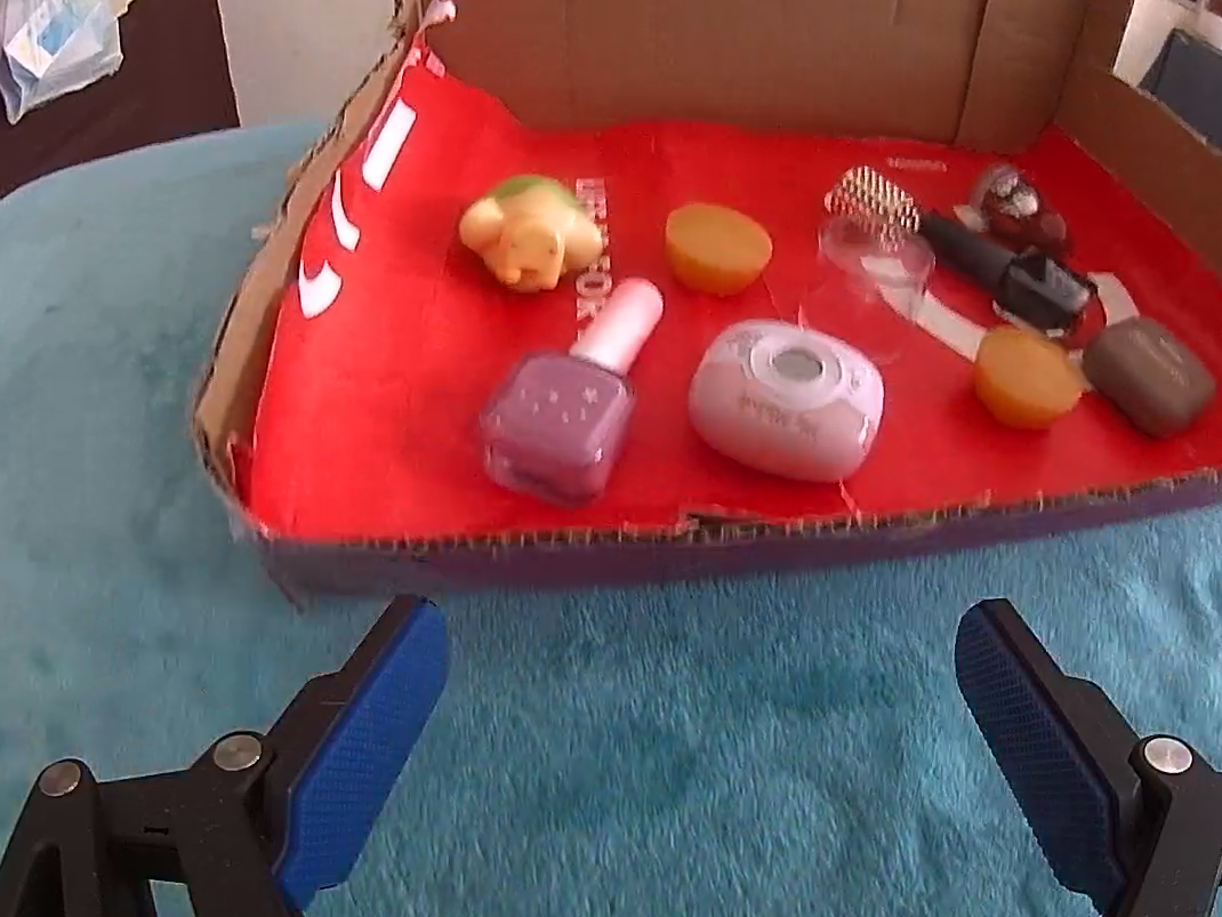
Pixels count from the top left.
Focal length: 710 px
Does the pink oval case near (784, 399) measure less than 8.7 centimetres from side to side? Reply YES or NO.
YES
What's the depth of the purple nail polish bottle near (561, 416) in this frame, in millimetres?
approximately 173 millimetres
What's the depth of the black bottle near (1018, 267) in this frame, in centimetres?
approximately 24.6 centimetres
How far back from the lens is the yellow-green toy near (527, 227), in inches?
approximately 8.4 inches
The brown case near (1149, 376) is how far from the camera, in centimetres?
approximately 21.2 centimetres
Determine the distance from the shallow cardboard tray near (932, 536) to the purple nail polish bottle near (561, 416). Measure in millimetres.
approximately 93 millimetres
